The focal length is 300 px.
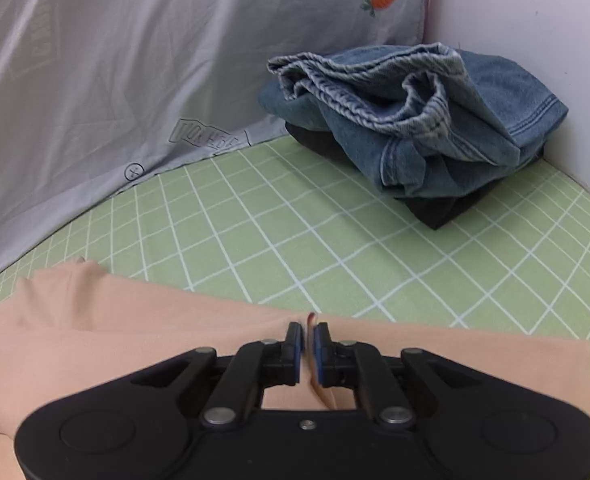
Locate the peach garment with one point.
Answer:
(143, 338)

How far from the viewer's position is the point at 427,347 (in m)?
0.171

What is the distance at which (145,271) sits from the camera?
0.256 meters

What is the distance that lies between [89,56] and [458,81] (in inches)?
15.90

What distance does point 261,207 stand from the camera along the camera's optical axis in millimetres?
298

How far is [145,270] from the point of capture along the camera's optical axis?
10.11 inches

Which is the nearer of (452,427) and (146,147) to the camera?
(452,427)

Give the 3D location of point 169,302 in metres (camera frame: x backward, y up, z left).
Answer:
(-0.227, -0.050, 0.102)

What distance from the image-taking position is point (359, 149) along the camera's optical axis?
198 mm

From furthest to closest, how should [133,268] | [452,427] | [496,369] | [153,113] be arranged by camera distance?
[153,113] > [133,268] > [496,369] > [452,427]

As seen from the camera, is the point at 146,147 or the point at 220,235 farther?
the point at 146,147

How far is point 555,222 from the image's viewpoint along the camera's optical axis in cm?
23.3

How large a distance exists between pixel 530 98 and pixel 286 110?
0.276 meters

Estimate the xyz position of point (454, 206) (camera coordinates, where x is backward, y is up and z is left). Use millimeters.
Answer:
(-249, 33, -146)

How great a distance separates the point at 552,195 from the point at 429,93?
252mm

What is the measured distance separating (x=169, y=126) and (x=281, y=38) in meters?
0.191

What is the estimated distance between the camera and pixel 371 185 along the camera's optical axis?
0.303 m

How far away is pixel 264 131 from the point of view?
41.7 cm
